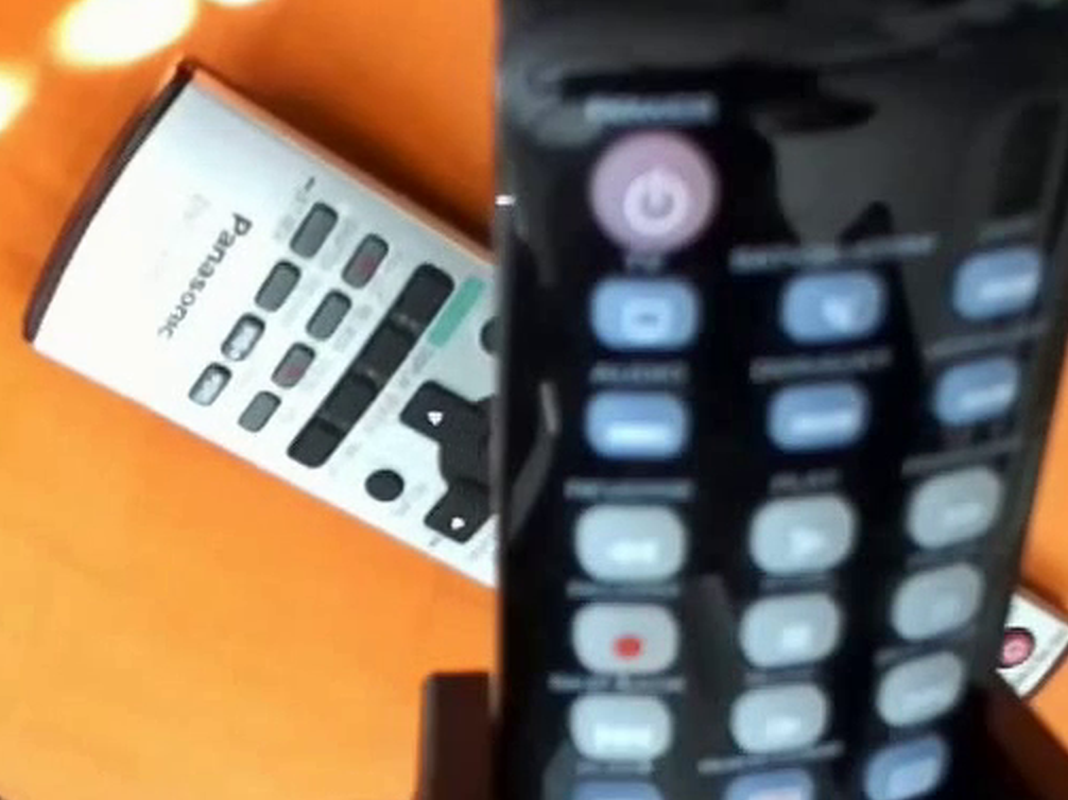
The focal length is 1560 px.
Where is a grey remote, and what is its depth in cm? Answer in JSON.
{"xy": [226, 300], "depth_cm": 23.5}
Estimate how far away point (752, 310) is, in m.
0.118
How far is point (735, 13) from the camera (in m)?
0.108
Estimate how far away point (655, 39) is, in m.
0.108
